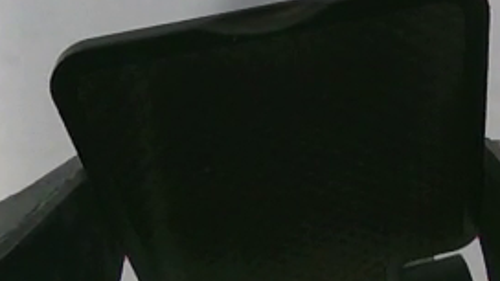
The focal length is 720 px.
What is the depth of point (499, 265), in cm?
13.1
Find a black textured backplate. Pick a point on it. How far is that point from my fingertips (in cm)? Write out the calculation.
Where the fingertips would meet: at (302, 154), depth: about 14.9 cm
Black textured backplate: at (285, 151), depth: about 12.7 cm
Forward = object depth - fingertip depth = 12.7 - 14.9 = -2.2 cm
Right of the fingertips: about -0.3 cm
Down from the fingertips: about -0.3 cm
Total distance = sqrt(forward^2 + right^2 + down^2) = sqrt((-2.2)^2 + (-0.3)^2 + (-0.3)^2) = 2.2 cm
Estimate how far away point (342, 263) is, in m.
0.14
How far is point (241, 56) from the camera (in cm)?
11.8
